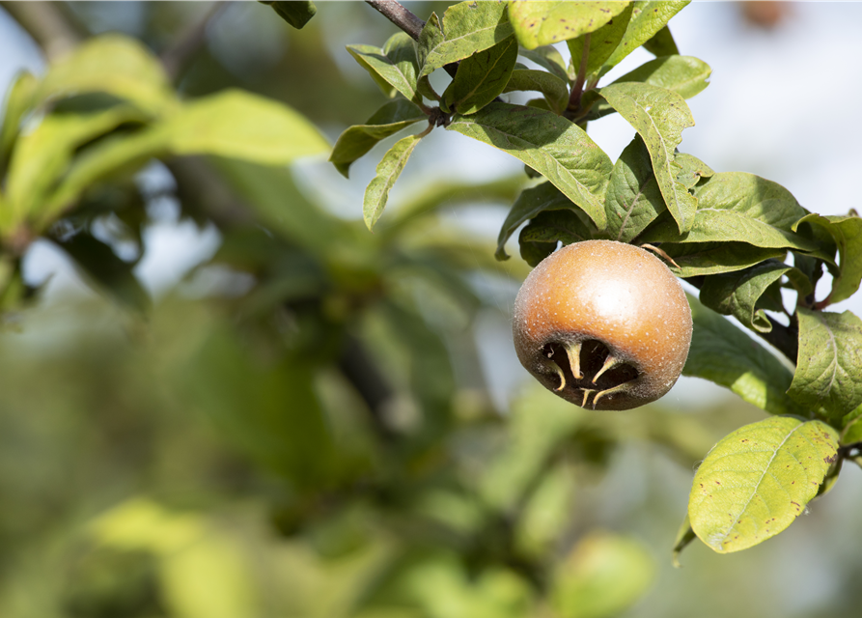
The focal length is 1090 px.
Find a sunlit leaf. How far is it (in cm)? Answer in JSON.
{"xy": [739, 214], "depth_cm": 25.3}
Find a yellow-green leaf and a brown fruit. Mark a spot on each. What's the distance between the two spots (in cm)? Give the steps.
Yellow-green leaf: pixel (760, 480), depth ≈ 24.6 cm
Brown fruit: pixel (603, 325), depth ≈ 23.6 cm
Offset across the image ≈ 5.1 cm
Depth offset = 24.6 − 23.6 = 1.0 cm
Total distance = √(offset across the image² + depth offset²) = √(5.1² + 1.0²) = 5.2 cm
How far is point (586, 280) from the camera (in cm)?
23.7
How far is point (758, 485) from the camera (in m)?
0.245
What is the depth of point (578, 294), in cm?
23.6
